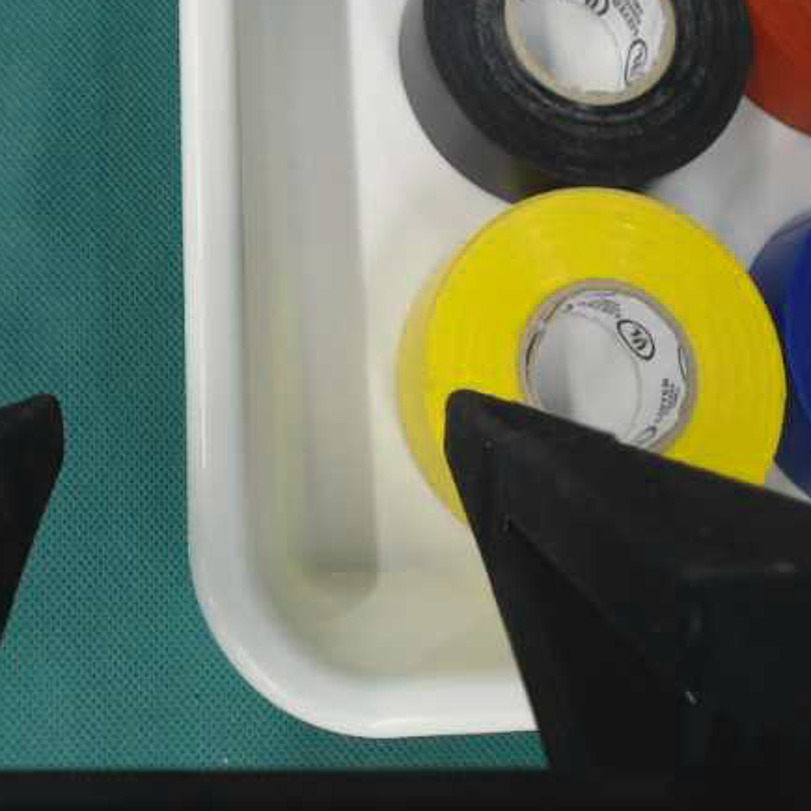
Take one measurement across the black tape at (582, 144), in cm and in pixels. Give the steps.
Physical size: about 6.8 cm
Edges: (431, 55), (750, 55)
Size in the image = 750 - 431 = 319 px
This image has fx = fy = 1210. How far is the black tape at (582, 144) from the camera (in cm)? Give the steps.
Depth = focal length * physical size / size in the image = 1210 * 6.8 / 319 = 25.8 cm
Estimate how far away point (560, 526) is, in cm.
11.4
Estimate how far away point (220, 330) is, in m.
0.197
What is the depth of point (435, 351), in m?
0.229
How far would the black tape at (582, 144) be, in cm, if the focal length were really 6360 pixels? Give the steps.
Depth = focal length * physical size / size in the image = 6360 * 6.8 / 319 = 135.6 cm
